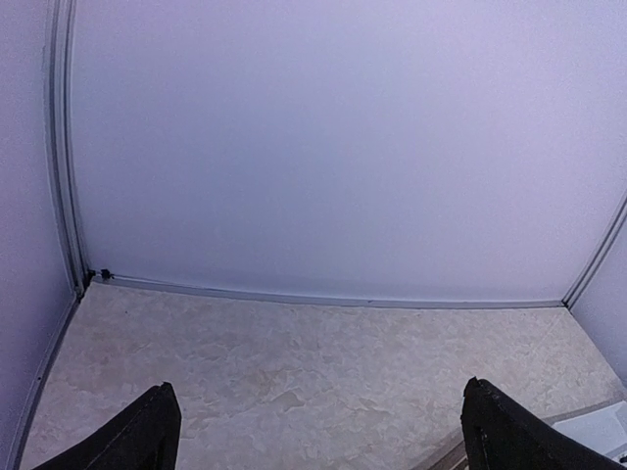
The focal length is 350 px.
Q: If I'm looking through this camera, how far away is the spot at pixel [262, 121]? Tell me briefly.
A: Roughly 44.6 centimetres.
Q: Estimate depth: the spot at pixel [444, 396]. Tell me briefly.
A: Depth: 47.3 centimetres.
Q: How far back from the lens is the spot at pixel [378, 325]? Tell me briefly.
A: I'd estimate 58.3 centimetres.
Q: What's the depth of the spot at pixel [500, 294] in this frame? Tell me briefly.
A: The depth is 73.1 centimetres.
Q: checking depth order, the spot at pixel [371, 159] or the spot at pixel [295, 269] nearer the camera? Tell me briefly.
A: The spot at pixel [371, 159] is closer to the camera.
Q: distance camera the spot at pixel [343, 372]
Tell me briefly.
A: Maybe 48.2 centimetres.
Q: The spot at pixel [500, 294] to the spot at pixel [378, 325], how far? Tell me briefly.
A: Looks like 35.9 centimetres.
